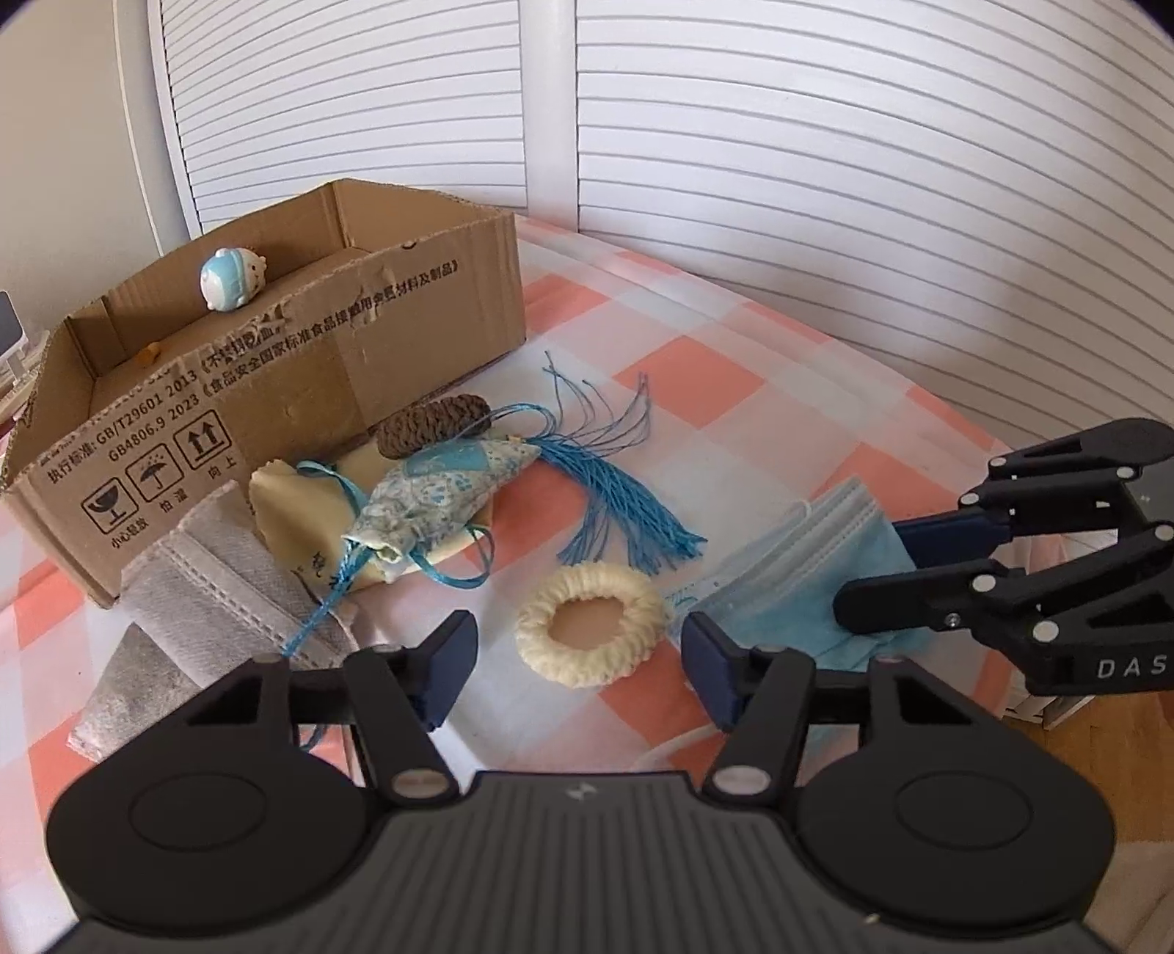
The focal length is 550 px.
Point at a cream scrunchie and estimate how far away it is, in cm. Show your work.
Pixel: (593, 624)
Opposite edges: (550, 680), (633, 569)
Apparent span = sqrt((633 - 550)^2 + (680 - 569)^2) = 139 px
Real span: about 4.3 cm
Distance from the camera = focal length * real span / apparent span = 550 * 4.3 / 139 = 17.0 cm
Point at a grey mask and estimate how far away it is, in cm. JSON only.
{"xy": [221, 588], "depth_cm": 14.3}
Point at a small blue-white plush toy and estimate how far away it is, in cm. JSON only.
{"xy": [230, 279], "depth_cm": 30.3}
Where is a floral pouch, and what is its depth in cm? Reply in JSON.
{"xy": [441, 500], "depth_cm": 17.4}
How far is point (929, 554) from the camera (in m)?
0.161
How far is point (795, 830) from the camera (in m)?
0.050
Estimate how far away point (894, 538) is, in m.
0.161
